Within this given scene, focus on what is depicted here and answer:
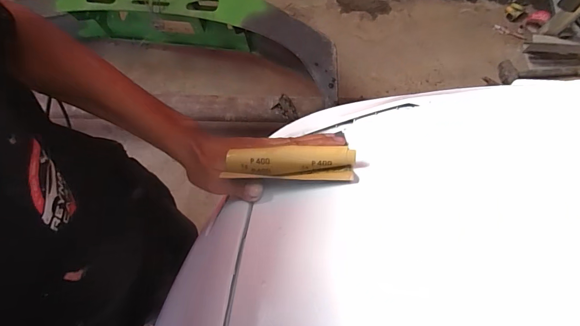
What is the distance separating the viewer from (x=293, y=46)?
1312 millimetres

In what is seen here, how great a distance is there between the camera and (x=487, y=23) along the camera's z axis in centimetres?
188.0

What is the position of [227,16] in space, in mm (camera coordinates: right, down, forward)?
(-271, -641, 1464)

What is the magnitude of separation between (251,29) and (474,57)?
123.1cm

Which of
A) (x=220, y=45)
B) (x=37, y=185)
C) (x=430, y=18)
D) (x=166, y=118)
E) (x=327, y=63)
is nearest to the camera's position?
(x=37, y=185)

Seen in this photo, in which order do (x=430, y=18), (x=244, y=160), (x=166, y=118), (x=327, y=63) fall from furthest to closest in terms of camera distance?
(x=430, y=18), (x=327, y=63), (x=166, y=118), (x=244, y=160)

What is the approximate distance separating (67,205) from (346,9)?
2010 mm

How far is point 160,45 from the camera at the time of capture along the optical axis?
1.838 metres

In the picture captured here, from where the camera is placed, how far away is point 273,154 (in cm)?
37.6

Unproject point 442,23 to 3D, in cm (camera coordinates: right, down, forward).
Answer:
(85.3, -78.0, 186.9)

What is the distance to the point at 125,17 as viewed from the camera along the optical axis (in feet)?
5.685

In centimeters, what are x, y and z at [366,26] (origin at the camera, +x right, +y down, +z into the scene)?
(44.1, -78.7, 193.1)

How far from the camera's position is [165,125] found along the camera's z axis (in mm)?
420

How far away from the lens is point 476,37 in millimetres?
1846

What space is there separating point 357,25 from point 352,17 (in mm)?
61

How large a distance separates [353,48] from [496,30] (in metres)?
0.795

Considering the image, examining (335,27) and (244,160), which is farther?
(335,27)

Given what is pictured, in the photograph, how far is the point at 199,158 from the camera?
0.399m

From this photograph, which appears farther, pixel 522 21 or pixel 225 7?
pixel 522 21

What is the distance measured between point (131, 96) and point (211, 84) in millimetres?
1549

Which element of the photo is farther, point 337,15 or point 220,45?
point 337,15

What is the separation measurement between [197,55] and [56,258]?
1.704 m

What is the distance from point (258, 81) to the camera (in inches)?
73.59
